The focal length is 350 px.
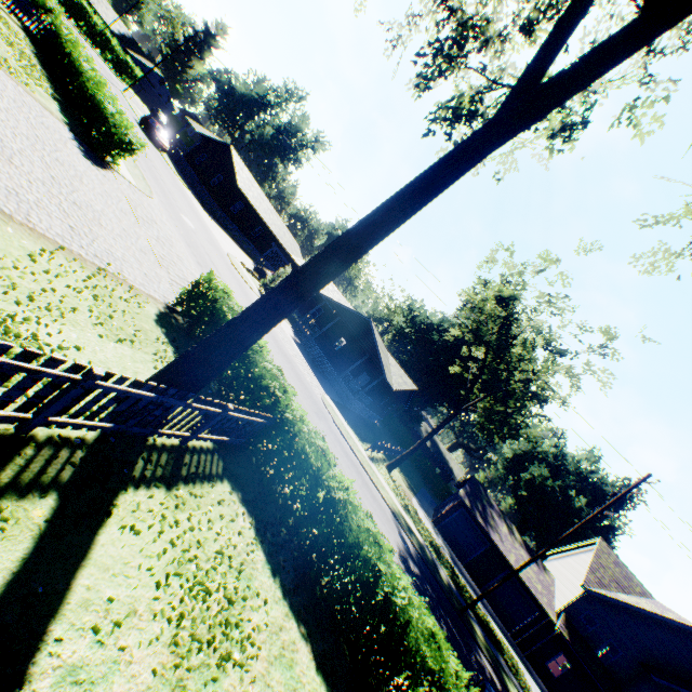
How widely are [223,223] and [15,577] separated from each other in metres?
45.6

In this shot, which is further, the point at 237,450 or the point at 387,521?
the point at 387,521

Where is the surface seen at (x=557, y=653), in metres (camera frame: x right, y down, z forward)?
(15.97, 23.24, 26.14)

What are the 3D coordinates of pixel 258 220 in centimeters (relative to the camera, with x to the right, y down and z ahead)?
(-1163, -1684, 4625)

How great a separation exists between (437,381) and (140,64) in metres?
73.8

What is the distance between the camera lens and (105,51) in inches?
1964

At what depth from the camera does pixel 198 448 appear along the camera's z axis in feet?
25.0

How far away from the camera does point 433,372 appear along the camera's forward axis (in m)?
54.5

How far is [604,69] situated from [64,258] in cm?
1104

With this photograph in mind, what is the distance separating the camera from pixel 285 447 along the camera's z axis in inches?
351

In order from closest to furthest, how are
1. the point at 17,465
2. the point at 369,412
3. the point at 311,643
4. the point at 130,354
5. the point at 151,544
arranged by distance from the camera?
the point at 17,465 → the point at 151,544 → the point at 311,643 → the point at 130,354 → the point at 369,412

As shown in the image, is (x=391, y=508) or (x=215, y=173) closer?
(x=391, y=508)

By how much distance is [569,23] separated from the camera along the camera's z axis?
6.14 m

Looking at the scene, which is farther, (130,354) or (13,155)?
(13,155)

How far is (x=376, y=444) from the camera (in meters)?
26.2

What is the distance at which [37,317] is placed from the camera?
19.8ft

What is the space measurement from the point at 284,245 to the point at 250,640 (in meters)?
50.3

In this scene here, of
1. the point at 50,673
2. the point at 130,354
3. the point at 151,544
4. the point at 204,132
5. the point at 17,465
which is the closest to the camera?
the point at 50,673

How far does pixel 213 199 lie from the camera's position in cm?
4078

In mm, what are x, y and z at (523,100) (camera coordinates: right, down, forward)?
(2930, -4052, 5699)

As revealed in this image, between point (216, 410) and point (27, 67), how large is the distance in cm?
1951

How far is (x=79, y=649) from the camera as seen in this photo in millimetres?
3547

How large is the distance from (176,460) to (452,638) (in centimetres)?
1460
